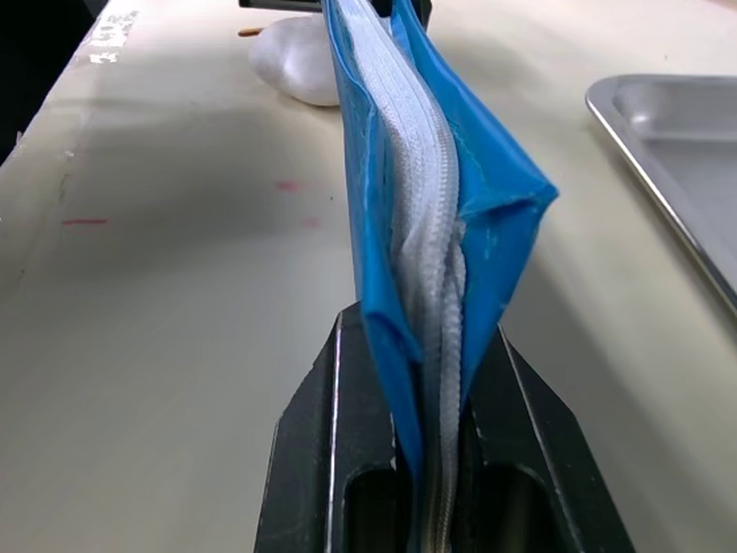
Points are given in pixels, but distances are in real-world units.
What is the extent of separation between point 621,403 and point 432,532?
0.097 metres

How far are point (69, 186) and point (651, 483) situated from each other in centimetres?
23.5

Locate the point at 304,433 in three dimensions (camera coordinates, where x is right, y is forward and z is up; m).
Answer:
(-0.008, 0.062, -0.019)

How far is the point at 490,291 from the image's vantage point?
67 millimetres

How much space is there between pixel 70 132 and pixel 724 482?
0.967 feet

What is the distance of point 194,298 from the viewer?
6.59 inches

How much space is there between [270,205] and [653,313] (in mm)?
144

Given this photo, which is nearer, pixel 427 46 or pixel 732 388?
pixel 427 46

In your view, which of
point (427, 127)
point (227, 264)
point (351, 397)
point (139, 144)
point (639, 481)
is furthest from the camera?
point (139, 144)

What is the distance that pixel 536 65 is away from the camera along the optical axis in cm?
33.3

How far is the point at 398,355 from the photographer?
6.6 centimetres

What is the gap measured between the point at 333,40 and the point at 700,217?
5.94 inches

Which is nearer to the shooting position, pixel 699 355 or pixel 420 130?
pixel 420 130

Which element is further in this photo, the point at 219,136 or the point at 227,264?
the point at 219,136

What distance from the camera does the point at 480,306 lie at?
67 mm

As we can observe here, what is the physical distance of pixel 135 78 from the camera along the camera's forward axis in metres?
0.310

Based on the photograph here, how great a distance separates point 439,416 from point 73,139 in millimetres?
254

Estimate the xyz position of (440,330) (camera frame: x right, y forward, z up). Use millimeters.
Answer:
(9, 67, -7)

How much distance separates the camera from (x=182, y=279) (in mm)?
175

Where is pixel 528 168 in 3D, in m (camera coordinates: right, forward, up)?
(0.022, 0.071, 0.015)

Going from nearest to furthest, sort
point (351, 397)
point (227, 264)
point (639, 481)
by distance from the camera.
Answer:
point (351, 397)
point (639, 481)
point (227, 264)

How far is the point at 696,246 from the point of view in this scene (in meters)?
0.184

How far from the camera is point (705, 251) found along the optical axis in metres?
0.182
